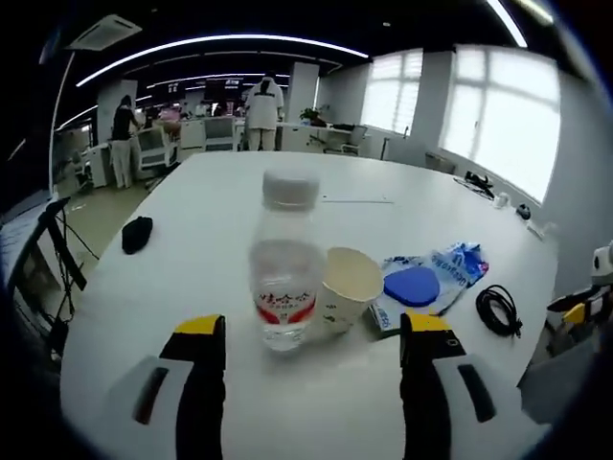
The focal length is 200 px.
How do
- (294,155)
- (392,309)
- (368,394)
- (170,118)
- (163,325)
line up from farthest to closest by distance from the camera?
(170,118)
(294,155)
(392,309)
(163,325)
(368,394)

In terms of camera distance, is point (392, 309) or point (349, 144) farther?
point (349, 144)

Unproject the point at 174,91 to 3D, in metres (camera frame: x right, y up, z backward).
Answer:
(-2.125, 2.103, -2.015)

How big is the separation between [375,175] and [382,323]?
0.716m

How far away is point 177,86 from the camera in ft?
6.548

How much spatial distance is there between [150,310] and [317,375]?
8.62 inches

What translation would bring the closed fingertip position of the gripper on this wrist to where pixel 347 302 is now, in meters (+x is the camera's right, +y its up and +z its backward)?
(0.032, -0.014, -0.042)

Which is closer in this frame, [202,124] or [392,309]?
[392,309]

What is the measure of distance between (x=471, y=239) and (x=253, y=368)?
60.7 cm

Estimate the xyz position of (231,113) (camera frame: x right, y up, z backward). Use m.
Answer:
(-1.202, 1.689, -2.458)

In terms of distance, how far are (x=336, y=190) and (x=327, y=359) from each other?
0.484m

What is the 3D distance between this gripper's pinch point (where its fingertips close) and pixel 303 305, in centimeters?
1.6

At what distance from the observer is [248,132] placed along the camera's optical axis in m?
2.376

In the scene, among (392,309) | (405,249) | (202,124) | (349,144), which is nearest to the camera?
(392,309)

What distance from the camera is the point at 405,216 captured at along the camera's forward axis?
0.510 m

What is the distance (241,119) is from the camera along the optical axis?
8.114 feet

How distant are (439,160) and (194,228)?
2.483 metres

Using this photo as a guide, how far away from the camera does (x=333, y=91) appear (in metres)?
5.187

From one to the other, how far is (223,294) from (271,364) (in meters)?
0.112

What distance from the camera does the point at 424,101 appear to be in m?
2.423

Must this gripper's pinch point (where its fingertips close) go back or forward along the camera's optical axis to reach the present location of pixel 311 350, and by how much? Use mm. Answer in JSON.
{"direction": "forward", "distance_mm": 65}

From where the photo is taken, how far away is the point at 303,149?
124.90 inches

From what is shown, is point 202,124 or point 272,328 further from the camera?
point 202,124

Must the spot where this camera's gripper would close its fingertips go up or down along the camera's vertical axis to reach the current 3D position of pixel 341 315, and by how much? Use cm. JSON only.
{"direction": "down", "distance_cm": 3.4}

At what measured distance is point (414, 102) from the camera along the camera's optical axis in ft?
8.944

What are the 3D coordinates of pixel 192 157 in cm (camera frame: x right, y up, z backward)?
(-58.2, 34.0, -80.5)

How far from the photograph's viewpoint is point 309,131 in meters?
3.084
